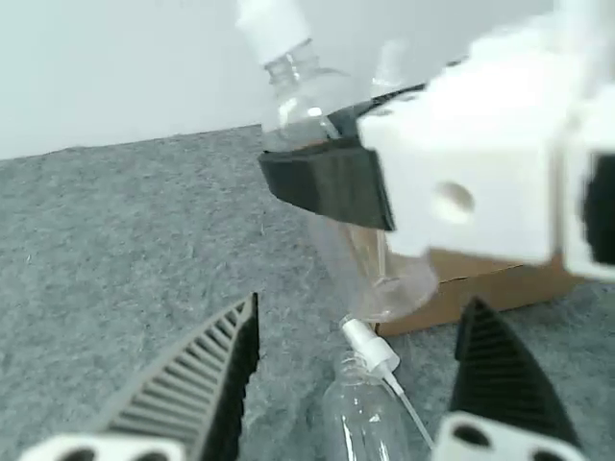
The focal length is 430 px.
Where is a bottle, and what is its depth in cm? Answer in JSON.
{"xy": [363, 426], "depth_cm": 23.2}
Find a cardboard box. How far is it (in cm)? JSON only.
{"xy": [509, 285], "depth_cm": 25.3}
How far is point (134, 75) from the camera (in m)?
0.394
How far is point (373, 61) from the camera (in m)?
0.443
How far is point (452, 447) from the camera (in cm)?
6.9
